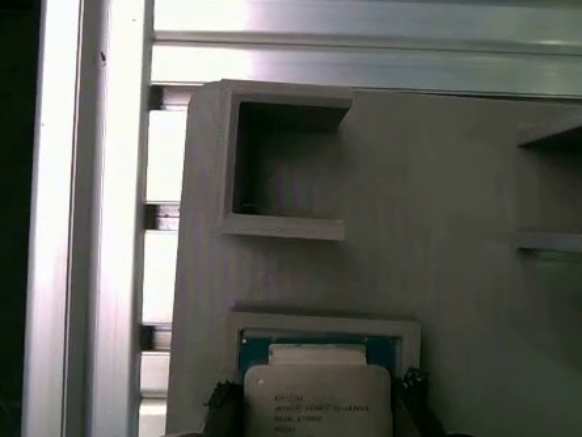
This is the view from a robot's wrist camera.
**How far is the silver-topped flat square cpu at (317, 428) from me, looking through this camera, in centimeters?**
14.7

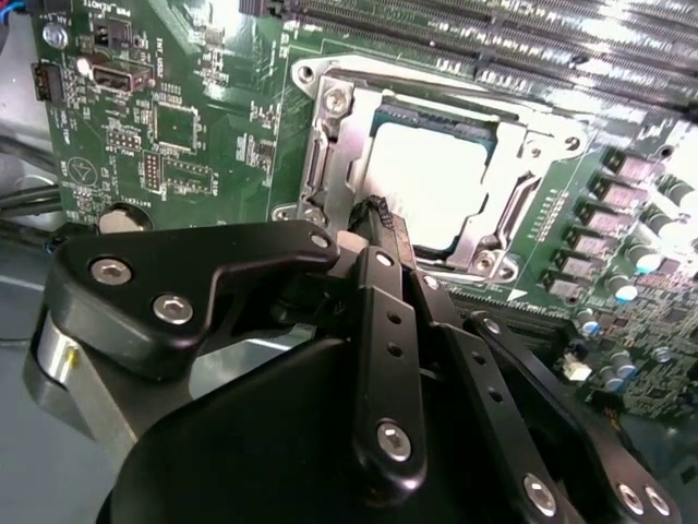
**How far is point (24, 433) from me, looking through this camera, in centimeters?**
14.8

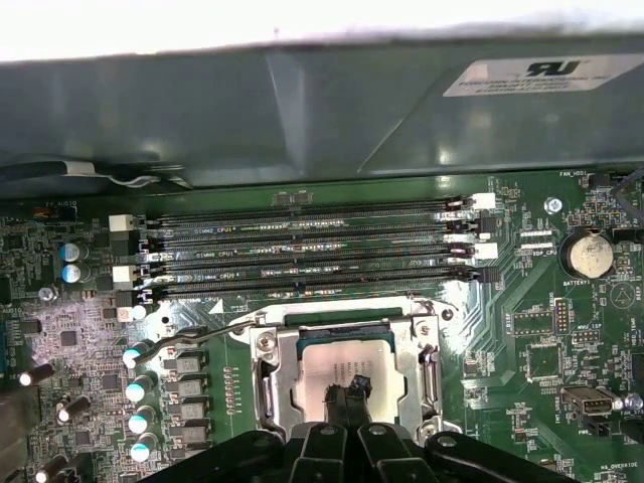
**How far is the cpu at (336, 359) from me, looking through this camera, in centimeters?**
17.4

